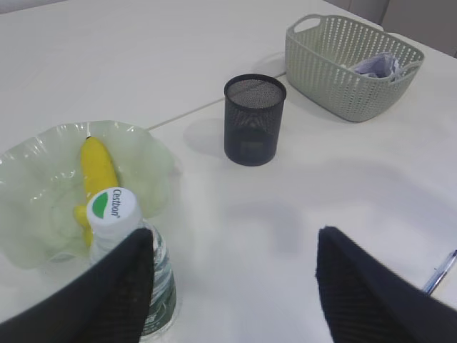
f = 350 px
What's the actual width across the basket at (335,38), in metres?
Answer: 0.210 metres
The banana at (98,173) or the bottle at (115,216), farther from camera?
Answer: The banana is farther.
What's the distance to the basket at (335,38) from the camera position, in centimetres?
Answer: 68.2 centimetres or so.
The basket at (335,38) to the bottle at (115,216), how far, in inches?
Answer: Around 23.6 inches, point to point.
